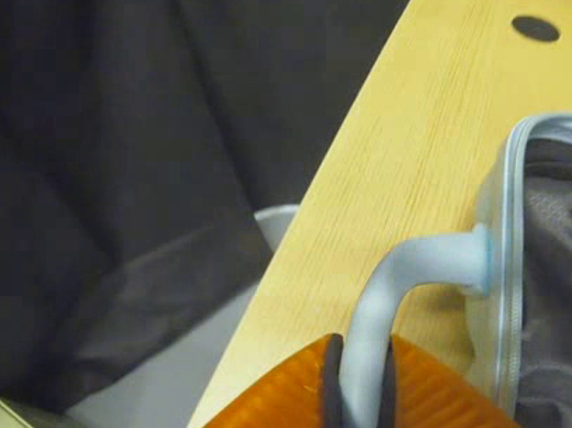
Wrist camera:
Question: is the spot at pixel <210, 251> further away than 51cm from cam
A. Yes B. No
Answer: A

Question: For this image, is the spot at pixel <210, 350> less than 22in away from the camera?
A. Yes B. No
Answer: B

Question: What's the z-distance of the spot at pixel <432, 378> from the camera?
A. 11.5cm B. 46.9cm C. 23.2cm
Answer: A

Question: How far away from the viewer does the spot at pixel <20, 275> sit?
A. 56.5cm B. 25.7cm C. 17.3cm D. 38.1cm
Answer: A

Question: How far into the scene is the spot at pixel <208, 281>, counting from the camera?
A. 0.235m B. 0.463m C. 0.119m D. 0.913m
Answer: D

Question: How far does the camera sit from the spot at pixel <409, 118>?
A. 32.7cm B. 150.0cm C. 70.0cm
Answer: A

